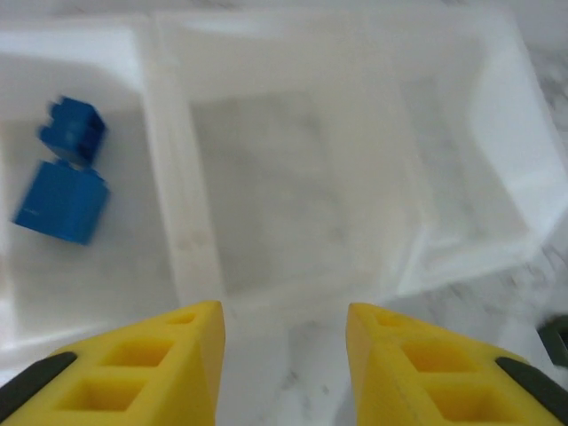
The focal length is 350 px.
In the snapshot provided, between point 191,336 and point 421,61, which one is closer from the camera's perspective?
point 191,336

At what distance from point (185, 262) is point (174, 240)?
0.036 feet

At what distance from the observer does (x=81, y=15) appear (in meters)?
0.26

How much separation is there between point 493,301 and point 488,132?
0.14 m

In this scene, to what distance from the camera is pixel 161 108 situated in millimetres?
173

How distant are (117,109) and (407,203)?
203 millimetres

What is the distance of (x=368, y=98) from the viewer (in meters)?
0.20

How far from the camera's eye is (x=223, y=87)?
248 millimetres

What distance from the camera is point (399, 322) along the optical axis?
0.08 metres

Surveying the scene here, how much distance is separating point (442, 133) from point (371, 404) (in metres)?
0.28

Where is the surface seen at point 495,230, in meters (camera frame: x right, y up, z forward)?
(0.172, -0.015, 0.278)

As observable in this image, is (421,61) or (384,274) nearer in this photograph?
(384,274)

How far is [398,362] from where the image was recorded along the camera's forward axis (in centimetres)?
6.3

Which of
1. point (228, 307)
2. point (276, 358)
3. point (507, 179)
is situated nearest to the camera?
point (228, 307)

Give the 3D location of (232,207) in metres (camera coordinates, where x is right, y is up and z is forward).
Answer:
(-0.035, 0.003, 0.248)

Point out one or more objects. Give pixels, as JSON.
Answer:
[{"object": "clear tray", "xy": [169, 177]}]

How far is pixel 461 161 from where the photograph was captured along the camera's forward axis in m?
0.30

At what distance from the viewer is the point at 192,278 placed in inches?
6.31
